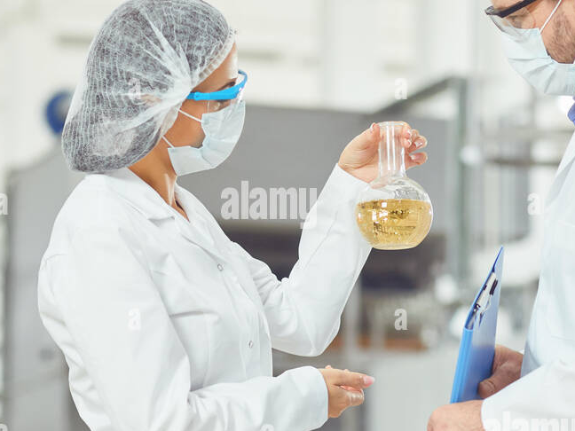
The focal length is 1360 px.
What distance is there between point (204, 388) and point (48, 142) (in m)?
10.3

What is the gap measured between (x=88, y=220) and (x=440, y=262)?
3873 millimetres

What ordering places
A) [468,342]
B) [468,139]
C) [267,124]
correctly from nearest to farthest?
[468,342] → [267,124] → [468,139]

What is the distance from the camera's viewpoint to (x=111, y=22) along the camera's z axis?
1.81 m

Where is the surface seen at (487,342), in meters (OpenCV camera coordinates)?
(0.27, 0.18, 1.86)

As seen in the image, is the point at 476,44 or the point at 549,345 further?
the point at 476,44

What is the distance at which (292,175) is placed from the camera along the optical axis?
2.87 m

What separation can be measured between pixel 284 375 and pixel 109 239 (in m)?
0.28

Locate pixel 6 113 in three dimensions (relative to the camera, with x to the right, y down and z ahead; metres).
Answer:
(-2.67, -0.97, 12.87)

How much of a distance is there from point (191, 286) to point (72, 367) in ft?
0.62

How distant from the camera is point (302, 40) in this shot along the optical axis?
1356cm

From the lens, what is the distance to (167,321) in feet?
5.43

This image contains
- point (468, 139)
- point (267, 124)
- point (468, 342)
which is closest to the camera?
point (468, 342)

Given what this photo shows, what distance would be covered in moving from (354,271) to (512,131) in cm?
332

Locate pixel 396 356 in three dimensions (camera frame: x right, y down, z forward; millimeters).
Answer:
(454, 588, 5655)

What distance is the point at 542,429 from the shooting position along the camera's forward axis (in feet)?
5.45

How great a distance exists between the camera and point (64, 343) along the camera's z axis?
1.76m

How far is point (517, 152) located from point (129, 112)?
3.97 metres

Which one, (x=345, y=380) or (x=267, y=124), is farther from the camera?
(x=267, y=124)

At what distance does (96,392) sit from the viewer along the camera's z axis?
5.72 ft

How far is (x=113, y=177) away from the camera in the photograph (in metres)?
1.81

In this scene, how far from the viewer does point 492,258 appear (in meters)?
5.40

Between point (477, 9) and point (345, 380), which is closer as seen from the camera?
point (345, 380)
